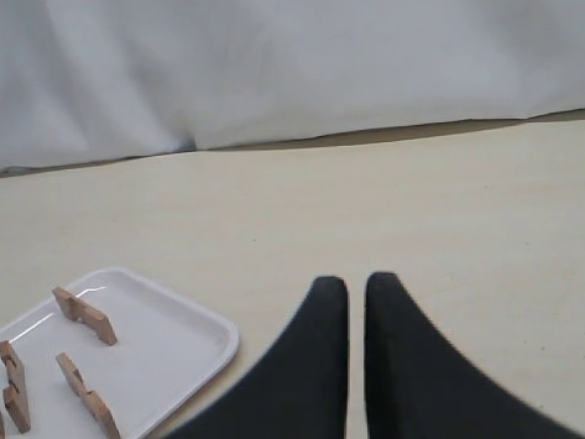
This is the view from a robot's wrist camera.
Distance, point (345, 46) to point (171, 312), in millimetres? ~320 mm
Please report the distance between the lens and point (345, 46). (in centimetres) Roughly 61.8 cm from the viewpoint.
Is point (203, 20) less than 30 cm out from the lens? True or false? False.
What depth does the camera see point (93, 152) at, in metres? 0.746 m, roughly.
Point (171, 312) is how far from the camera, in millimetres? Maybe 482 mm.
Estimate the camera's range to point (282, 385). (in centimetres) It's roughly 7.8 cm from the lens.
